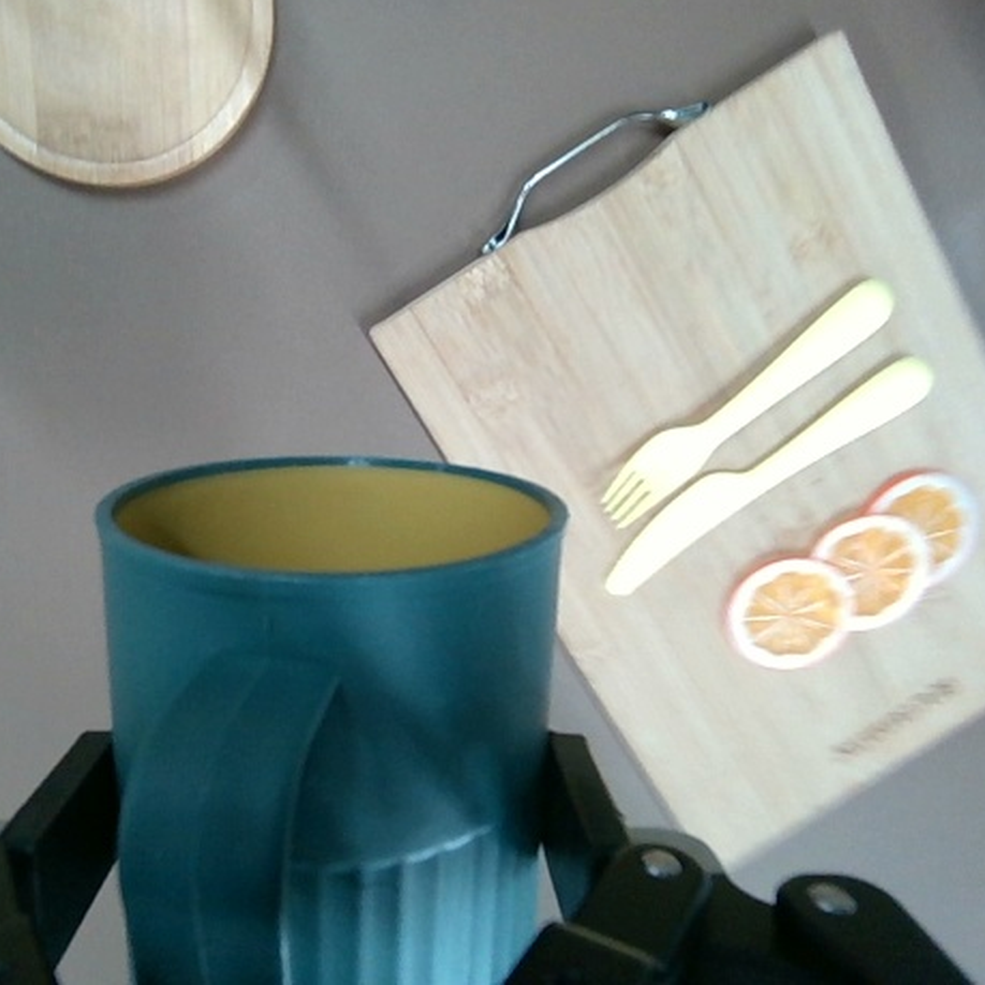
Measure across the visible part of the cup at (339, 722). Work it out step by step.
Physical size ≈ 6.8 cm
Edges: (112, 722), (546, 722)
Apparent size = 546 − 112 = 434 px
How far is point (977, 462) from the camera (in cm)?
39.2
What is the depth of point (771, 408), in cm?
37.4
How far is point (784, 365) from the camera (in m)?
0.368
